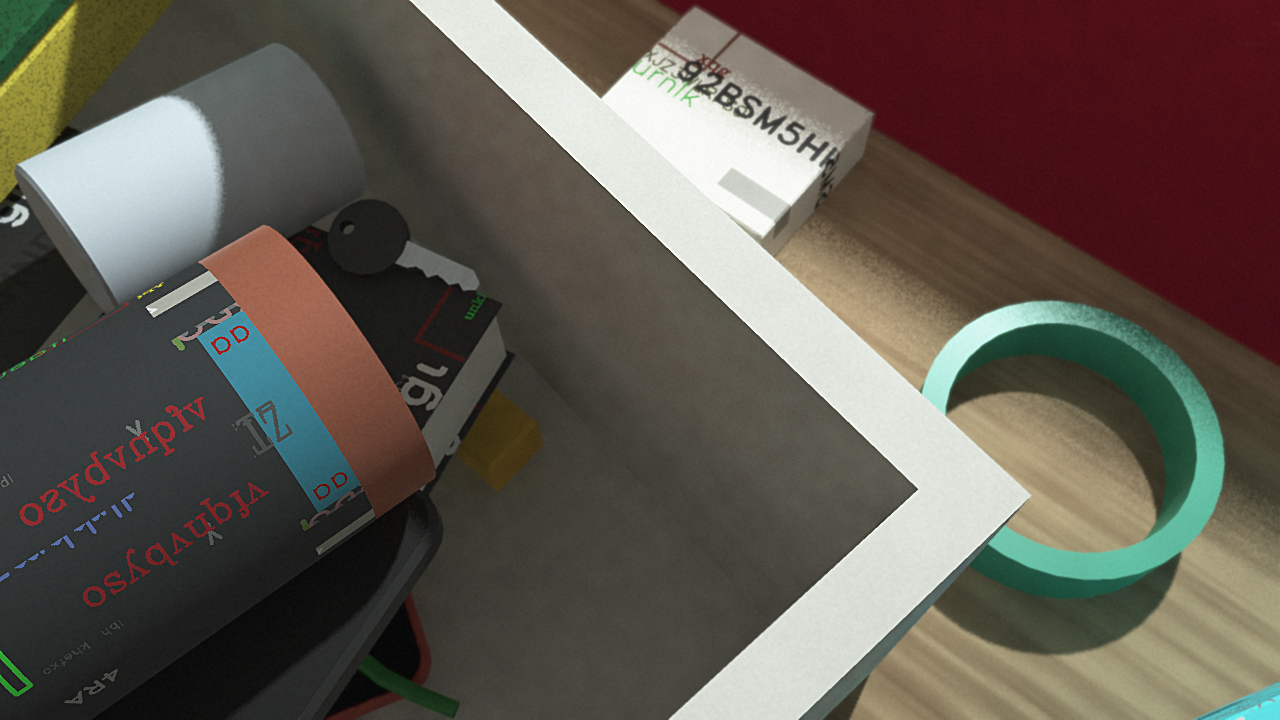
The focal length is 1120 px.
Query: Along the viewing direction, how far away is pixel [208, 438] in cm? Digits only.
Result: 19.8
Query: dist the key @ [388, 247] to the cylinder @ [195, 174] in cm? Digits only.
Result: 5.1
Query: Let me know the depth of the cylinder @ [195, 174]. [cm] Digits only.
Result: 27.2
